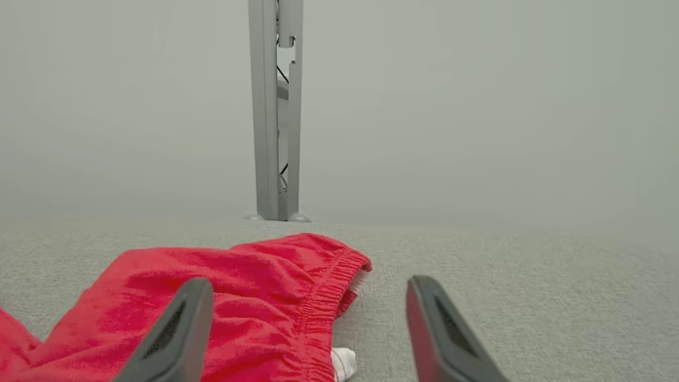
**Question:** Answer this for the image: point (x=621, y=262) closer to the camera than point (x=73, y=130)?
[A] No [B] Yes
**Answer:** [B] Yes

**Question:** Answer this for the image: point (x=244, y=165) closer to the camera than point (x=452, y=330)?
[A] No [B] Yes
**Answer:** [A] No

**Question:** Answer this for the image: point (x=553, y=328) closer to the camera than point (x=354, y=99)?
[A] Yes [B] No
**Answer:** [A] Yes

